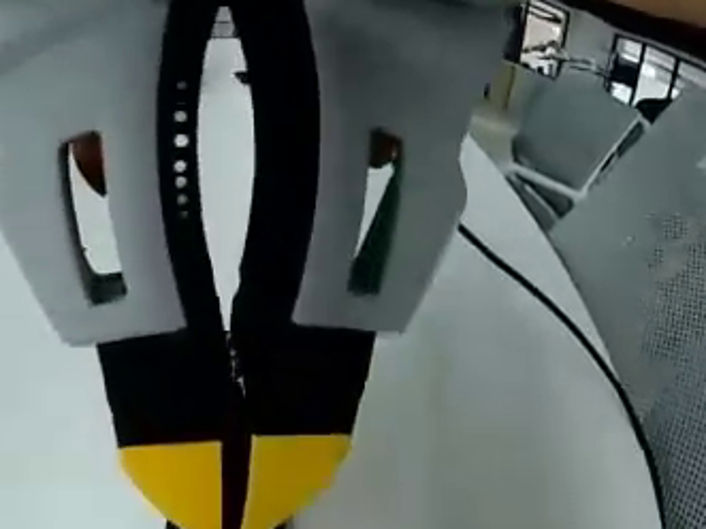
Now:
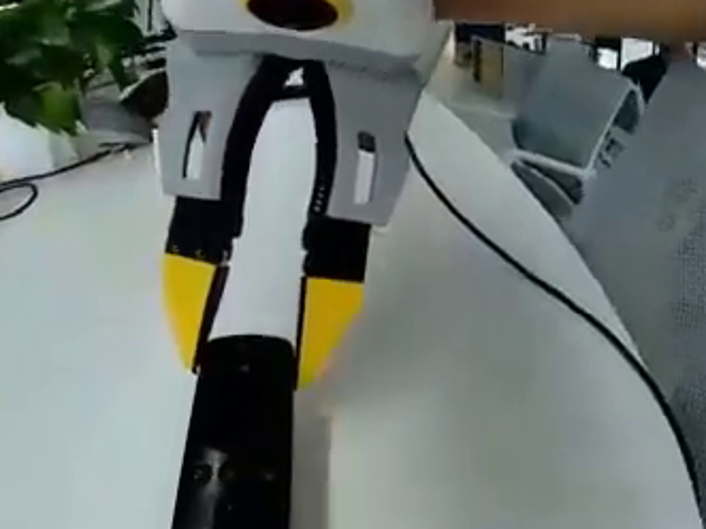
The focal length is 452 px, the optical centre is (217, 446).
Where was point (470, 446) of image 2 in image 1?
[428, 452]
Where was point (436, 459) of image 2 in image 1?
[389, 462]
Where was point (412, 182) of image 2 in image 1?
hidden
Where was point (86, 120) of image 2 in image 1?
hidden
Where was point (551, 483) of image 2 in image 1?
[513, 501]
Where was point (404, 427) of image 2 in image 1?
hidden
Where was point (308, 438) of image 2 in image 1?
hidden
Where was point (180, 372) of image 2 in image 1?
hidden
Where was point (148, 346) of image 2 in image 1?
hidden
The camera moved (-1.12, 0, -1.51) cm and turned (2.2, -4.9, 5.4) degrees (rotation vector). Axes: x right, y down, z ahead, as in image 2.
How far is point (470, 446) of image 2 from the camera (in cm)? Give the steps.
Same point in image 1: (428, 452)
Lens distortion: too large to triangulate
Depth by eye ≈ 17.4 cm
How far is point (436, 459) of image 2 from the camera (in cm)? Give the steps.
Same point in image 1: (389, 462)
Lens distortion: too large to triangulate
Depth by eye ≈ 17.4 cm
